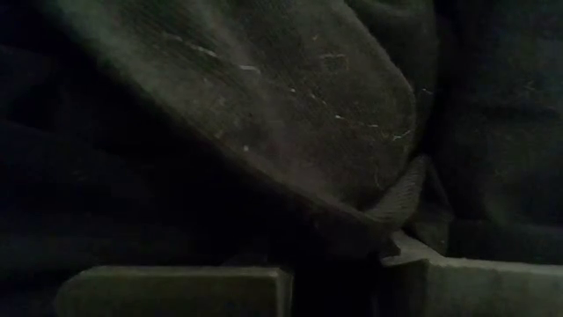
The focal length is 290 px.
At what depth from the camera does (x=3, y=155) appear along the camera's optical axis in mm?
76

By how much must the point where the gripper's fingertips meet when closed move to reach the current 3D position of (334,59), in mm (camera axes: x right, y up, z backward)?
(4, 48, 26)

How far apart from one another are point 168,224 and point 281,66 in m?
0.058

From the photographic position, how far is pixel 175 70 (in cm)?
6.6

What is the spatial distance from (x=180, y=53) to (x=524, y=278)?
74 mm

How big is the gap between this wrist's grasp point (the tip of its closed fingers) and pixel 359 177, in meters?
0.029

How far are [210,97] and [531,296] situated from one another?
0.067 m

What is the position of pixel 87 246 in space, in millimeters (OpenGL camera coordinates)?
(-57, -25, -81)

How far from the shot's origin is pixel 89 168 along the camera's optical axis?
8.2 centimetres

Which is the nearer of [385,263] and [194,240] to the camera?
[385,263]

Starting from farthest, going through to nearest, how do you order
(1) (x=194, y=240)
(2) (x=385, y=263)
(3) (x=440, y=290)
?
(1) (x=194, y=240), (2) (x=385, y=263), (3) (x=440, y=290)

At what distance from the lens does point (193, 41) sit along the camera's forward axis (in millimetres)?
67

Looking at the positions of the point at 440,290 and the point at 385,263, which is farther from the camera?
the point at 385,263

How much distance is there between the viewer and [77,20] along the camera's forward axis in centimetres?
6.2

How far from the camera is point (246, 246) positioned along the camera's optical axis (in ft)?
0.226

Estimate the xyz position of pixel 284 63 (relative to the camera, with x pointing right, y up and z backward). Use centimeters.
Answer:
(0.0, 2.6, -7.7)

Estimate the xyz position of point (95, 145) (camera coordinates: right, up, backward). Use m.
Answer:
(-0.056, 0.004, -0.083)

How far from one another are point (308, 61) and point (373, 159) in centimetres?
3.6

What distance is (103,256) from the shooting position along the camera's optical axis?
8.2 centimetres

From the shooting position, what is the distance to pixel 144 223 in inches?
3.41

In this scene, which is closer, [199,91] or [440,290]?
[440,290]

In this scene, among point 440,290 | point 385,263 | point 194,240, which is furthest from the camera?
point 194,240

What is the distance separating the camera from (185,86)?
2.61 inches

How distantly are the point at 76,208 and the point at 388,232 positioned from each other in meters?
0.090
